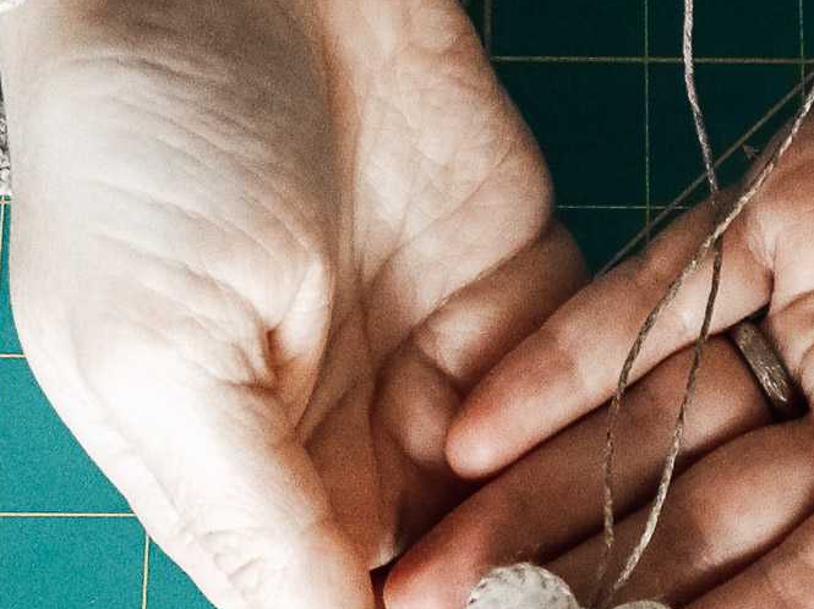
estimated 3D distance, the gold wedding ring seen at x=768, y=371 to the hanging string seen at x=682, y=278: 0.028m
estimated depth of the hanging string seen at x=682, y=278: 0.252m
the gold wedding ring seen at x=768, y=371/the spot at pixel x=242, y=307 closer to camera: The spot at pixel x=242, y=307
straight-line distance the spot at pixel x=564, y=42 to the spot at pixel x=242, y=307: 0.119m
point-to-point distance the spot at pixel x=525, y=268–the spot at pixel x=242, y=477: 0.068m
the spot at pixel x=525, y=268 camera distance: 0.281m
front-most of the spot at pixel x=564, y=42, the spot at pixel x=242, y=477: The spot at pixel x=242, y=477
